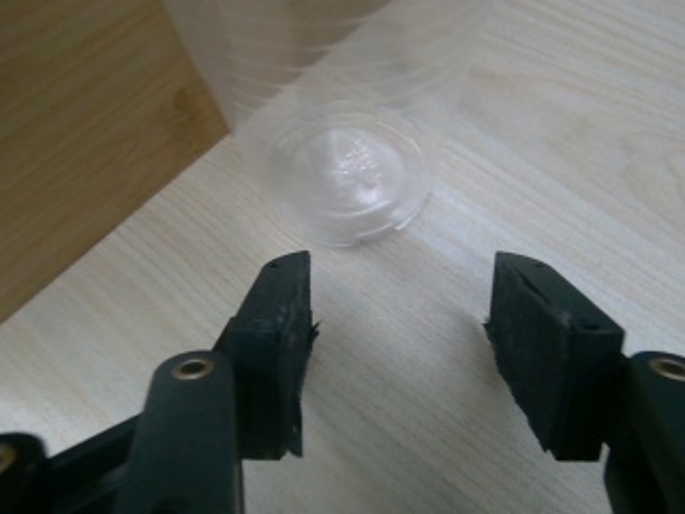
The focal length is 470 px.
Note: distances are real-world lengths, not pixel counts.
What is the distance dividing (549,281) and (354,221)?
59 mm

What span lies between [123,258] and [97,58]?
0.05 metres

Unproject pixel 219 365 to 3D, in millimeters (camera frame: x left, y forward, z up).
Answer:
(17, 66, -15)

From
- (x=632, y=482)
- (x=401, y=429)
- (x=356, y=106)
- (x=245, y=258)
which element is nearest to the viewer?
(x=632, y=482)

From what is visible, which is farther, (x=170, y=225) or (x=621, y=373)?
(x=170, y=225)

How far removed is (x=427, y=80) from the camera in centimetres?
15.3

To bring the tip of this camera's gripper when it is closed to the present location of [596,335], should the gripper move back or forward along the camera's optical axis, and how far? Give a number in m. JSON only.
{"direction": "back", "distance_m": 0.046}

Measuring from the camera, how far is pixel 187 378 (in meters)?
0.06

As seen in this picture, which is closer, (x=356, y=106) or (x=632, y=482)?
(x=632, y=482)

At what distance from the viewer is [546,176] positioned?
133 millimetres

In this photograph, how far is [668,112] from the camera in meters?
0.14

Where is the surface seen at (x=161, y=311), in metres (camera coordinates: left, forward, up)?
(0.046, 0.119, -0.014)

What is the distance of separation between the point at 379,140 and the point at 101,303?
8.9cm

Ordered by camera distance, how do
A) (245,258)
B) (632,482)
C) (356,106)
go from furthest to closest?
(356,106) > (245,258) > (632,482)

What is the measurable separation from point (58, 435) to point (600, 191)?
0.15m

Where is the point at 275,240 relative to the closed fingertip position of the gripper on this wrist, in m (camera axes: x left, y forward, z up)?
(0.032, 0.015, 0.013)

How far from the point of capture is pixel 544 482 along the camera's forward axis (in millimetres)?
96

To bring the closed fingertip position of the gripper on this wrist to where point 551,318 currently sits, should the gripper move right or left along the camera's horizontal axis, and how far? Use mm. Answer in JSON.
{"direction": "right", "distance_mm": 19}

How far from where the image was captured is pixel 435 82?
152mm

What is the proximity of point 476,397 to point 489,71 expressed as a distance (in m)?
0.11

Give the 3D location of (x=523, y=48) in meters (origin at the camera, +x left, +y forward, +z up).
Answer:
(-0.063, 0.158, 0.072)

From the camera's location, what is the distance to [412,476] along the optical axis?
0.324ft

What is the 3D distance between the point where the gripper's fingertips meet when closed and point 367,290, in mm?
10

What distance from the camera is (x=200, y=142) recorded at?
5.45 inches

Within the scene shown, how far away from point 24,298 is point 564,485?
0.14m

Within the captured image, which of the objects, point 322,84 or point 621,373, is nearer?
point 621,373

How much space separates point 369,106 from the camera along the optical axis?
148 mm
